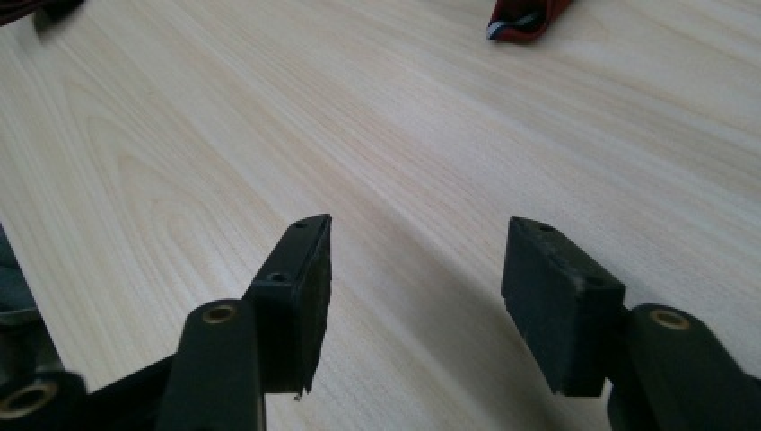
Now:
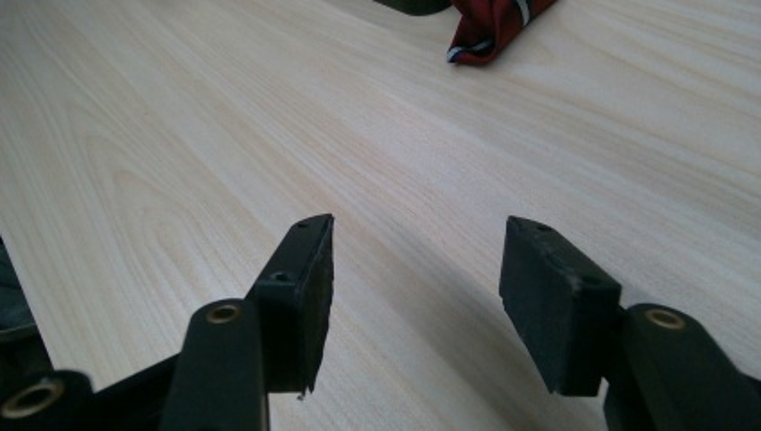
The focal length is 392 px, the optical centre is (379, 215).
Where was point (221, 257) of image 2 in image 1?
[239, 254]
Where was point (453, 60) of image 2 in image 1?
[493, 36]
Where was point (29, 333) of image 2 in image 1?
[35, 316]
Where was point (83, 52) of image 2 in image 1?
[79, 24]
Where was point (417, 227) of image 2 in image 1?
[456, 225]
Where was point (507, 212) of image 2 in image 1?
[557, 211]
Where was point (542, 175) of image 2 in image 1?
[598, 169]
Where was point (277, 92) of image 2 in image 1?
[294, 71]
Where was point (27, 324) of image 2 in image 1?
[35, 312]
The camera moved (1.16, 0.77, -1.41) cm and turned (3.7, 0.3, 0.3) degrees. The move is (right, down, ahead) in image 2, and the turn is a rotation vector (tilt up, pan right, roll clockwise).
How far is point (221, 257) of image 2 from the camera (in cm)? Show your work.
Match in image 1: (239, 254)
Lens distortion: small
With the camera's turn undone = (239, 254) rotated by (-3.7, -0.3, -0.3) degrees = (236, 281)
Shift in y = 281 − 257 = 24 px
Pixels from centre = 281 − 215 = 66 px
Depth = (focal length × move down − pixels from centre × move ahead) / shift = (392 × 0.77 − 66 × (-1.41)) / 24 = (301.84 − (-93.06)) / 24 = 394.9 / 24 = 16.5 cm
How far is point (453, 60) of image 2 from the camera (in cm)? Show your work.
Match in image 1: (493, 36)
Lens distortion: small
With the camera's turn undone = (493, 36) rotated by (-3.7, -0.3, -0.3) degrees = (487, 65)
Shift in x = 487 − 453 = 34 px
Pixels from centre = 487 − 379 = 108 px
Depth = (focal length × move right − pixels from centre × move ahead) / shift = (392 × 1.16 − 108 × (-1.41)) / 34 = (454.72 − (-152.28)) / 34 = 607 / 34 = 17.9 cm
